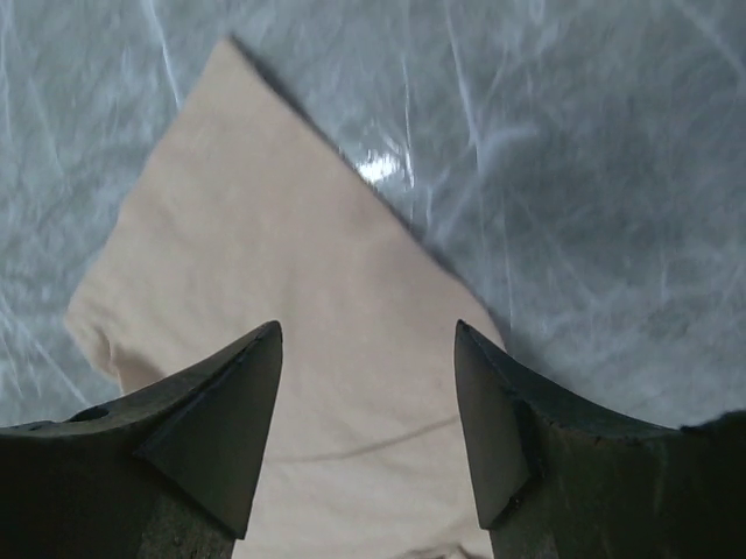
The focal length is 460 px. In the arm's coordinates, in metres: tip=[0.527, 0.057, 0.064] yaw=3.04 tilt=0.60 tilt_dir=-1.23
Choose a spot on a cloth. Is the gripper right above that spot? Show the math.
Cloth: pixel (247, 227)
Spot straight below the gripper: (401, 285)
Offset right in the image ≈ -0.070 m
Offset up in the image ≈ 0.020 m
Image right, in the arm's axes = (cos(yaw), sin(yaw)) = (cos(3.04), sin(3.04)) = (-0.995, 0.101)
Image up, in the arm's axes = (-sin(yaw), cos(yaw)) = (-0.101, -0.995)
Move = offset right * image right + offset up * image up = -0.070 * (-0.995, 0.101) + 0.020 * (-0.101, -0.995) = (0.068, -0.027) m
Goal = tip + move = (0.527, 0.057) + (0.068, -0.027) = (0.595, 0.030) m
Length of the move = sqrt(0.068^2 + (-0.027)^2) = 0.073 m
Lined up (within 0.02 m)? 0.073 >= 0.02, so no
